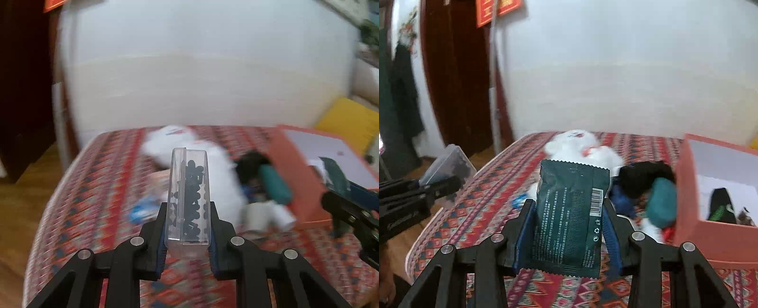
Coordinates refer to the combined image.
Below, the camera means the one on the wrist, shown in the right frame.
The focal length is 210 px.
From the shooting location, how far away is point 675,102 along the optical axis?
0.769 m

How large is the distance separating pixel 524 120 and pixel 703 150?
0.852 meters

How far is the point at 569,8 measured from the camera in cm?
72.4

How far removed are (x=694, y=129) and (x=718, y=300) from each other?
91.0 centimetres

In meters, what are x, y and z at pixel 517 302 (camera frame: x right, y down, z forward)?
(-0.075, 0.207, 0.234)

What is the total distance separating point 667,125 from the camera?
82.3cm

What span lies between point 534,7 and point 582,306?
3.378 ft

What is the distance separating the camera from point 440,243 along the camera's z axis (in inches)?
13.39

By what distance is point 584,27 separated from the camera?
0.748m

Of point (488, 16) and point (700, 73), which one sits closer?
point (700, 73)

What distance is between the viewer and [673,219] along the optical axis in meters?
0.321

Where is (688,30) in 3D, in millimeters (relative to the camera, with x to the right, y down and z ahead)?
(461, -494, 613)

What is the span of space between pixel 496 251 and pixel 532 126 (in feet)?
3.311

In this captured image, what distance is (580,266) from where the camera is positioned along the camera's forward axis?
0.285 ft

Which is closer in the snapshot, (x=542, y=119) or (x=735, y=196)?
(x=735, y=196)

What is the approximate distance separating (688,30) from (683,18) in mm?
57

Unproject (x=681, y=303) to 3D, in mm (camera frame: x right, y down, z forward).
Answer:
(34, 45, 44)

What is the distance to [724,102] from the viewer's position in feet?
2.233

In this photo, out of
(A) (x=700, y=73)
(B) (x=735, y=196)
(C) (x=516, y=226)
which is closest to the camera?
(C) (x=516, y=226)

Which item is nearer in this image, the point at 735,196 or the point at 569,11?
the point at 735,196

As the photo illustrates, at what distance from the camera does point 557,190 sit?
0.099 m

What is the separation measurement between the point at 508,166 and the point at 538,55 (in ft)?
1.830

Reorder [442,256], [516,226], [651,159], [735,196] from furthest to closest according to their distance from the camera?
[651,159]
[735,196]
[516,226]
[442,256]
